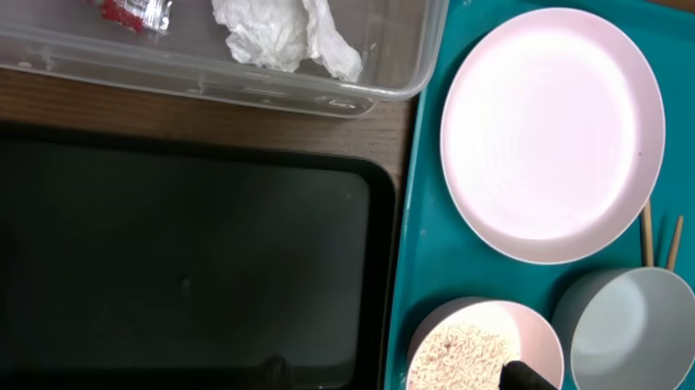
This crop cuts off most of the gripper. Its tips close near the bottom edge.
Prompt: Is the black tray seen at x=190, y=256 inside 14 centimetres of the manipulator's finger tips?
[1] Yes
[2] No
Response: [2]

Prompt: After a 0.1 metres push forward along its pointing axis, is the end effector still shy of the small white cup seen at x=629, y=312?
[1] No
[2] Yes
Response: [2]

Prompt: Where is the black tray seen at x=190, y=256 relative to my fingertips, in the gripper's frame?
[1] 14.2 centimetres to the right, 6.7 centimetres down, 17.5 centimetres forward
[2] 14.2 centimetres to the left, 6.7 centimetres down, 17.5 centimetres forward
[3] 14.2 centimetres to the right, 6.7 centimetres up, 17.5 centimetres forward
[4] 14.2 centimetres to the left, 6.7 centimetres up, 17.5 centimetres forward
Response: [2]

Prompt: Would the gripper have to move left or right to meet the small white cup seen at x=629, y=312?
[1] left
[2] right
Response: [2]

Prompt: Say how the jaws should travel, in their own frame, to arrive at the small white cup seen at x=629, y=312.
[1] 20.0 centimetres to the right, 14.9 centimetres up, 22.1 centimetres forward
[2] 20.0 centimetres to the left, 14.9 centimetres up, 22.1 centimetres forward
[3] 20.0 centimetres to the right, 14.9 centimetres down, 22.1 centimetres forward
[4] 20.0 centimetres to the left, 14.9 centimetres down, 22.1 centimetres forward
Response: [3]

